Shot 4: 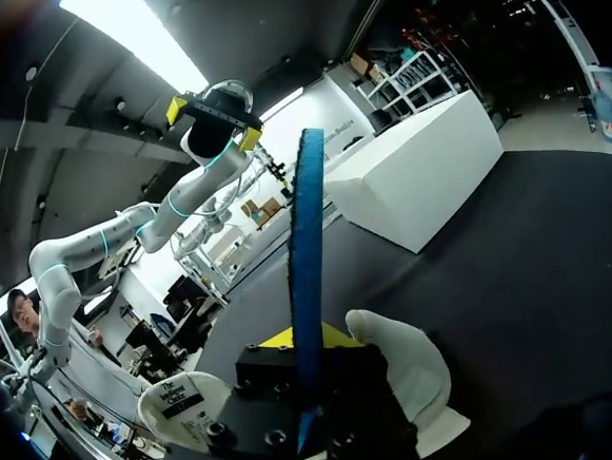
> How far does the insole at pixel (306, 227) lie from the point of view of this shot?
Depth: 0.07 metres.
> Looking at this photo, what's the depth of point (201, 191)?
Depth: 0.52 metres.
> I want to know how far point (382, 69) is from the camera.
2.87 metres from the camera.
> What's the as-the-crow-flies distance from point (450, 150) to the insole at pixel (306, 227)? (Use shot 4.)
Around 0.32 metres, point to point.
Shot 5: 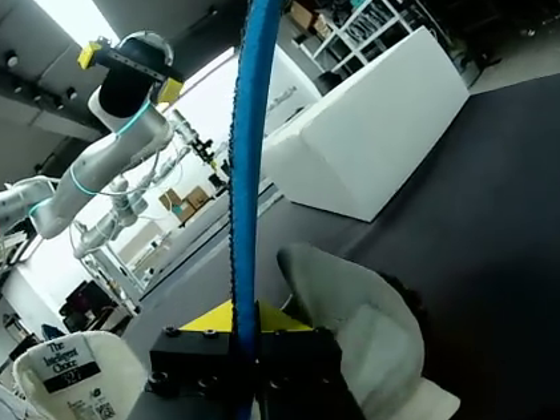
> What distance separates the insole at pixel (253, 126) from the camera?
That's 0.07 metres.
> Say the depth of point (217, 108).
Estimated at 4.53 metres.
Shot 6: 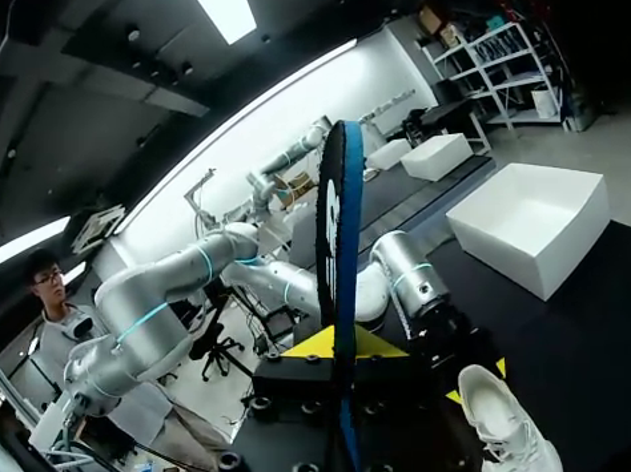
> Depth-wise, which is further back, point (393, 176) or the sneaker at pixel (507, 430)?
Probably point (393, 176).
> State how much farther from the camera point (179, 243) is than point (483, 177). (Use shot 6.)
3.76 metres.
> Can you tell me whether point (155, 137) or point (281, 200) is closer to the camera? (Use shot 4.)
It looks like point (155, 137) is nearer.
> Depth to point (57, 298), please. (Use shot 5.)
Around 4.06 metres.
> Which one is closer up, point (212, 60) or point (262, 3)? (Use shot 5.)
Point (262, 3) is the nearer one.
